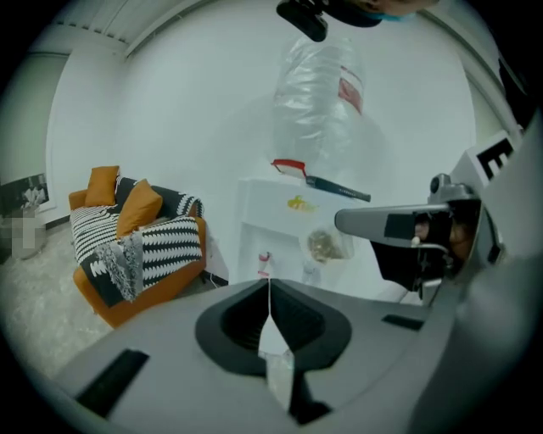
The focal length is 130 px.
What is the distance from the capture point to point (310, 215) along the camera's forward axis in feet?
0.840

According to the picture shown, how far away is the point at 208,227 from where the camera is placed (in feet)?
2.436

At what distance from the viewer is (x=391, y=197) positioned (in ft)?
1.196

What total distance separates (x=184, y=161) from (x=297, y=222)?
0.787m

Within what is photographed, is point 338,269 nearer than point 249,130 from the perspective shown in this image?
Yes

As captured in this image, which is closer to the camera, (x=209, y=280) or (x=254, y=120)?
(x=254, y=120)

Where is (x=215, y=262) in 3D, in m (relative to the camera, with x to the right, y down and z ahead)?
(-0.393, 0.312, 0.815)

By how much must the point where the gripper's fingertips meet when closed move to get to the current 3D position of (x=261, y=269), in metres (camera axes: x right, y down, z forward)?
(-0.034, 0.079, 0.197)

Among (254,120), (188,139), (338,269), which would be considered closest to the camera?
(338,269)

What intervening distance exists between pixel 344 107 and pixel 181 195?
871 mm

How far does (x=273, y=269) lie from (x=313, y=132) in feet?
1.215

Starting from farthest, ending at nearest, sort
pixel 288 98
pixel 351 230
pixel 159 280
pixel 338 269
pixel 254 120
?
pixel 254 120 > pixel 159 280 > pixel 338 269 > pixel 288 98 > pixel 351 230

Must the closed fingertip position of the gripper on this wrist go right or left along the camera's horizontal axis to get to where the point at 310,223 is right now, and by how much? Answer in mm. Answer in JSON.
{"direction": "right", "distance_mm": 73}

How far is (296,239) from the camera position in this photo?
0.310m

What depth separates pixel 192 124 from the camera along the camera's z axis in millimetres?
583

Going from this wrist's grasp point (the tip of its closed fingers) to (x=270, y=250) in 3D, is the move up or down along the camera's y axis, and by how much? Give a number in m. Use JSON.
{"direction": "down", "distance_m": 0.037}

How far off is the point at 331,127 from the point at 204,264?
1008 mm

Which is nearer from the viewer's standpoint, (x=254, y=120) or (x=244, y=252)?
(x=244, y=252)

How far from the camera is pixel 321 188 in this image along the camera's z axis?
0.832 feet

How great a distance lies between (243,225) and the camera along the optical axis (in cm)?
30.2

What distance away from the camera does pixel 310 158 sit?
27.3 centimetres

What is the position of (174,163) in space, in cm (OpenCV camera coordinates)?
(-63.4, -35.2, 67.8)

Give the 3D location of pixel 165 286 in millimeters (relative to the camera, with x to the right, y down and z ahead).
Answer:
(-520, 340, 469)

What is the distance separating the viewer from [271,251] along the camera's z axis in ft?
1.115

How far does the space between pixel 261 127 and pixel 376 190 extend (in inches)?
21.22

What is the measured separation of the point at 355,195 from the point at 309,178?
0.397ft

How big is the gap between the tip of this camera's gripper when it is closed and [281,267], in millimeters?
256
